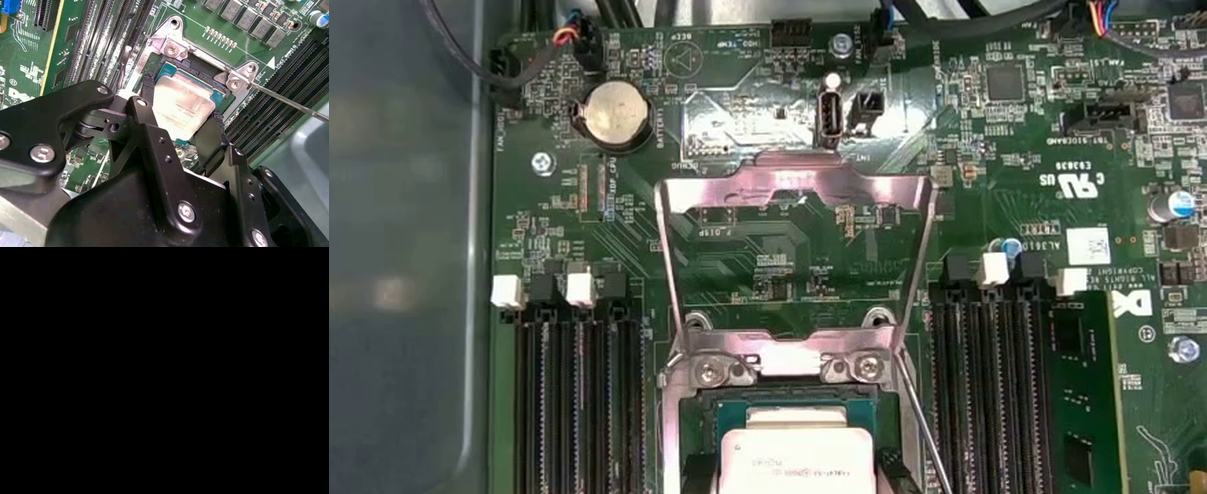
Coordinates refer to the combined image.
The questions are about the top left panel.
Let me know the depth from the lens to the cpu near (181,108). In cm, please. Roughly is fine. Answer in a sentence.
Measured from the camera, the cpu near (181,108) is 15 centimeters away.
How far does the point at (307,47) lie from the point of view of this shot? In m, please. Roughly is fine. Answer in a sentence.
From where the picture was taken, the point at (307,47) is about 0.13 meters away.
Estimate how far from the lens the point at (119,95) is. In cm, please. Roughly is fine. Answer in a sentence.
From the lens, the point at (119,95) is about 12 centimeters away.
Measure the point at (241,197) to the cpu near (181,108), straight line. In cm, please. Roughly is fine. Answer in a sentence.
The distance of the point at (241,197) from the cpu near (181,108) is about 8 centimeters.
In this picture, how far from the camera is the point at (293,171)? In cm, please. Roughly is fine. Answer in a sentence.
In this image, the depth of the point at (293,171) is roughly 16 centimeters.
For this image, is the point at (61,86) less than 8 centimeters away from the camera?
no
